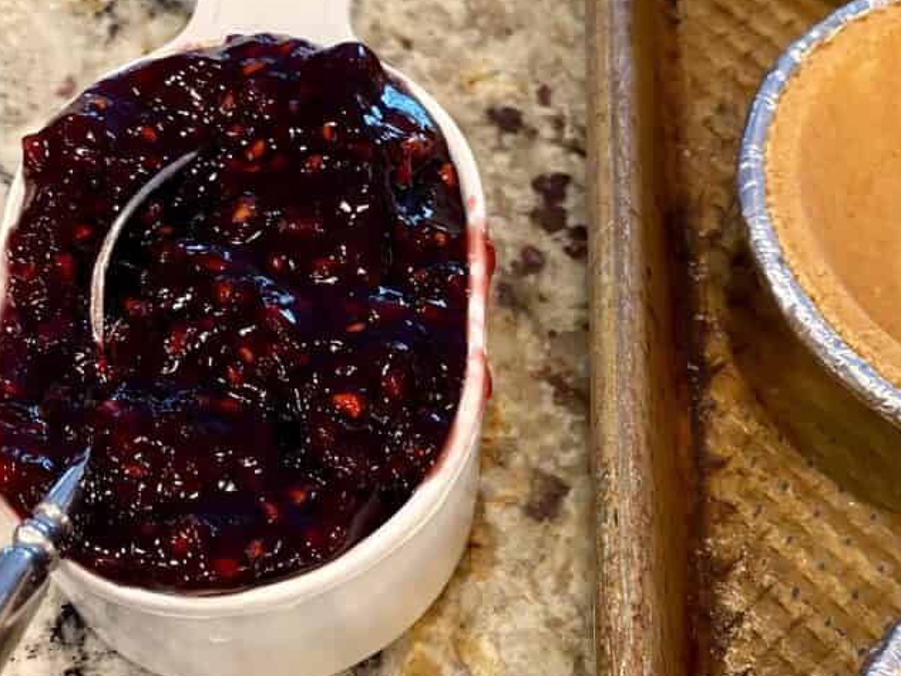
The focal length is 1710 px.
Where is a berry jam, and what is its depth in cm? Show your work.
Location: (231, 313)
Edges: (144, 585), (318, 51)
Size in the image = √((318 − 144)² + (585 − 51)²) = 562 px
Real size ≈ 9.1 cm
Distance from the camera = focal length × real size / size in the image = 1710 × 9.1 / 562 = 27.7 cm
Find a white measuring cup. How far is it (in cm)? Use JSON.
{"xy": [437, 513], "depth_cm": 28.1}
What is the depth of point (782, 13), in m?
0.41
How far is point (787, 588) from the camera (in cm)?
33.2
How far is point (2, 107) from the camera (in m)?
0.39
